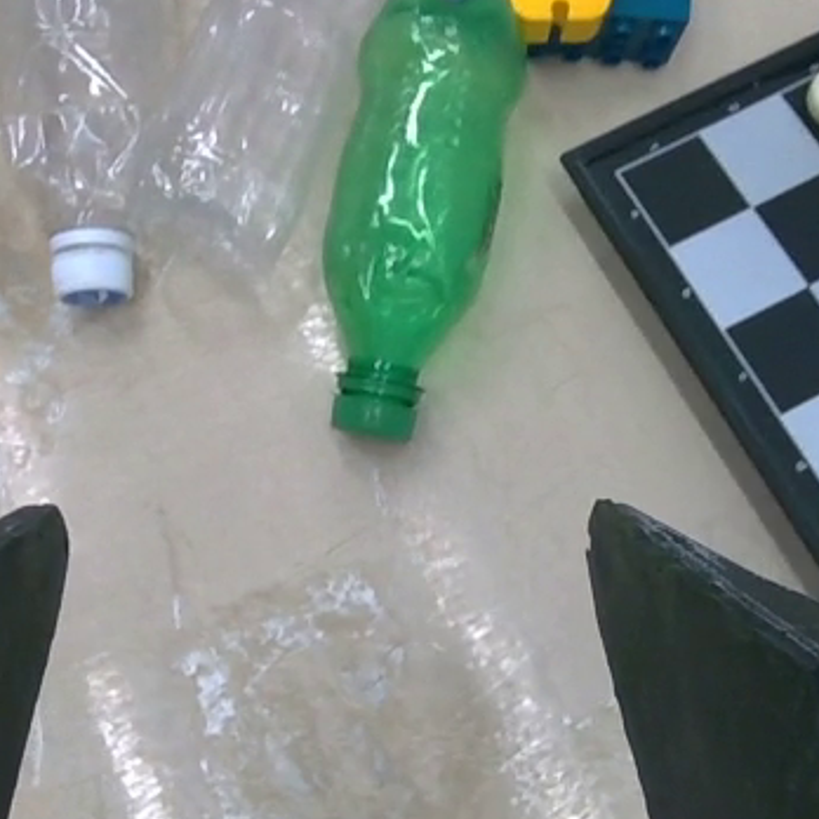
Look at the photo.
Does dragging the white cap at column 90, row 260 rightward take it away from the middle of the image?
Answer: no
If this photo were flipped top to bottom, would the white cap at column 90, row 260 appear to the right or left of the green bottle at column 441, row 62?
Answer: left
